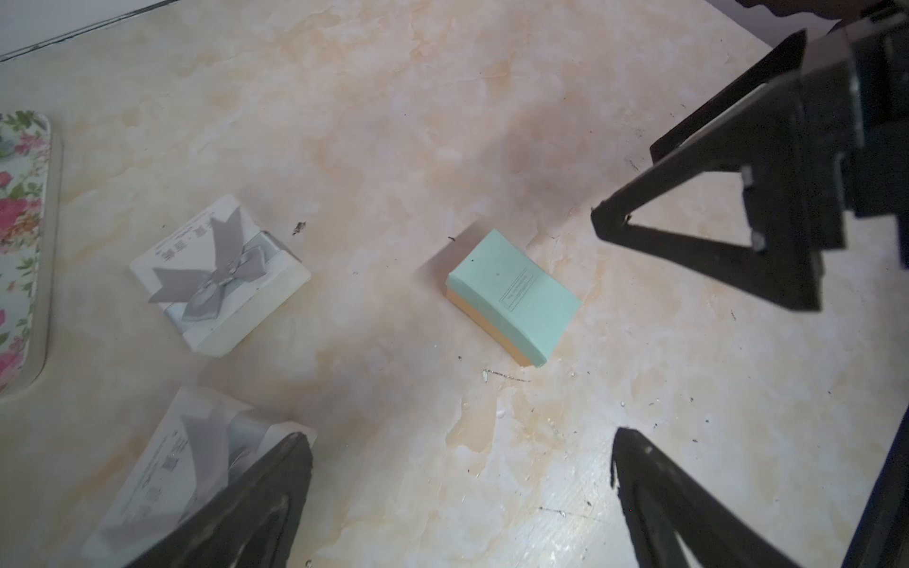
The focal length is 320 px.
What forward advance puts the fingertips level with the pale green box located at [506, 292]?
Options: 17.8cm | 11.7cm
11.7cm
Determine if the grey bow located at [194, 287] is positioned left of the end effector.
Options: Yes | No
Yes
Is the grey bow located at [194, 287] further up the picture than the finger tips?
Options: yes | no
yes
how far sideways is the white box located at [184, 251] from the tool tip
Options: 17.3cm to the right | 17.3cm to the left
17.3cm to the left
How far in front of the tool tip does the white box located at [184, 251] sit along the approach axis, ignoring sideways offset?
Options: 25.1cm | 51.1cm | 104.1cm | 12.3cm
12.3cm
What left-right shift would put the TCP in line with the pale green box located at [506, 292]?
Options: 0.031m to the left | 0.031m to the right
0.031m to the right
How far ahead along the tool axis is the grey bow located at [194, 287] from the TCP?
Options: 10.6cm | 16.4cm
10.6cm
